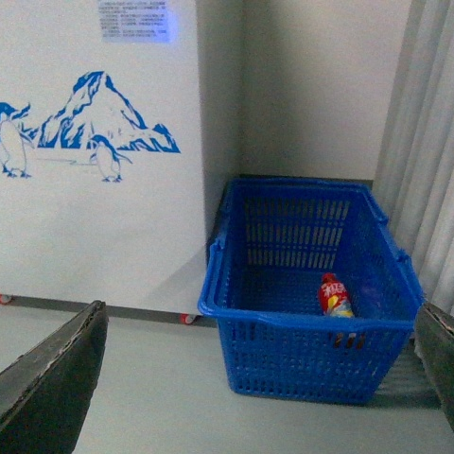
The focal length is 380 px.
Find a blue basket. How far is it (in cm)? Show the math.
Pixel: (303, 354)
Opposite edges: (205, 278), (421, 301)
Size in the image = sqrt((421 - 205)^2 + (301 - 278)^2) = 217 px
Actual size ≈ 31.9 cm
Depth = focal length * actual size / size in the image = 380 * 31.9 / 217 = 55.9 cm
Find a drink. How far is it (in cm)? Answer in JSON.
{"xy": [333, 296], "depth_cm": 80.4}
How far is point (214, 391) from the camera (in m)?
0.720
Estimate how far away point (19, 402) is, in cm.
6.6
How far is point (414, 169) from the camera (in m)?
0.771
